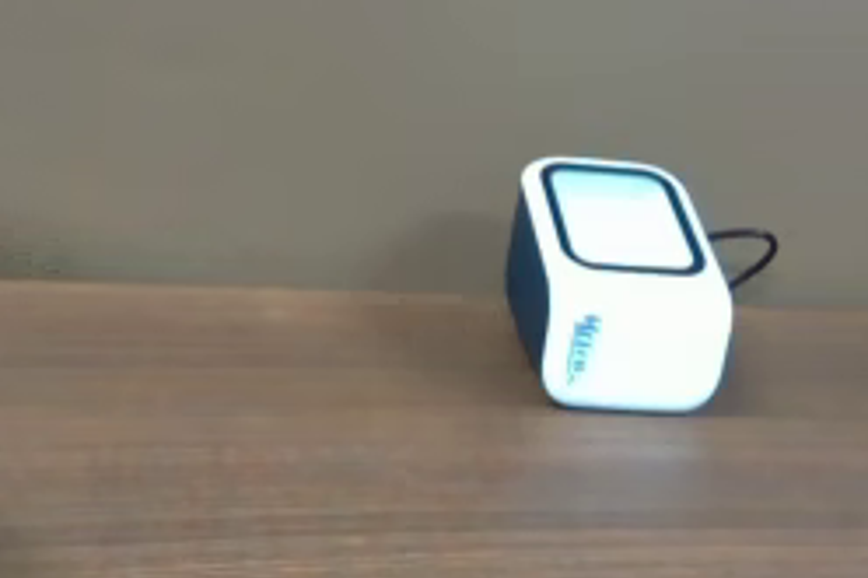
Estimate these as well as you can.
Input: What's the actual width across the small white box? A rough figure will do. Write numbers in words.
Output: one hundred twelve millimetres
